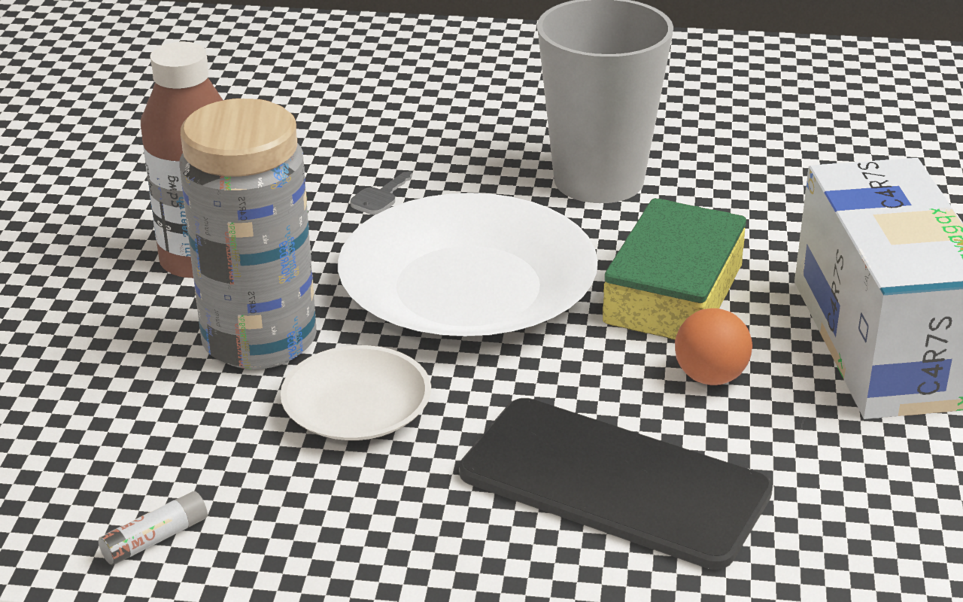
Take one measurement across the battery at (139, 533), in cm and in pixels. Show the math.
Real size ≈ 5.1 cm
Opposite edges: (102, 552), (203, 502)
Size in pixels = √((203 − 102)² + (552 − 502)²) = 113 px
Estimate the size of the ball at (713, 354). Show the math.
Real size ≈ 3.9 cm
Opposite edges: (713, 308), (713, 384)
Size in pixels = 384 − 308 = 76 px
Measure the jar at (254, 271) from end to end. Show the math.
Real size ≈ 14.1 cm
Opposite edges: (233, 98), (267, 367)
Size in pixels = √((267 − 233)² + (367 − 98)²) = 271 px
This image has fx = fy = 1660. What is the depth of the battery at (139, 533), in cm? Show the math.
Depth = focal length × real size ÷ size in pixels = 1660 × 5.1 ÷ 113 = 74.9 cm
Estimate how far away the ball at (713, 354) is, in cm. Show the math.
Depth = focal length × real size ÷ size in pixels = 1660 × 3.9 ÷ 76 = 85.2 cm
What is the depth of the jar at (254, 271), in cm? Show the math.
Depth = focal length × real size ÷ size in pixels = 1660 × 14.1 ÷ 271 = 86.4 cm
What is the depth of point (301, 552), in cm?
76.6
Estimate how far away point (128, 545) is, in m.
0.756
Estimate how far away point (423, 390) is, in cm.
84.5
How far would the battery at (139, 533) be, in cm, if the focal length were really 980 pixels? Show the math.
Depth = focal length × real size ÷ size in pixels = 980 × 5.1 ÷ 113 = 44.2 cm
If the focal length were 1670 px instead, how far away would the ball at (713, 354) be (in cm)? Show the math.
Depth = focal length × real size ÷ size in pixels = 1670 × 3.9 ÷ 76 = 85.7 cm
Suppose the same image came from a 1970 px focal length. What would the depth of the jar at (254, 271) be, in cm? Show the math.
Depth = focal length × real size ÷ size in pixels = 1970 × 14.1 ÷ 271 = 102.5 cm
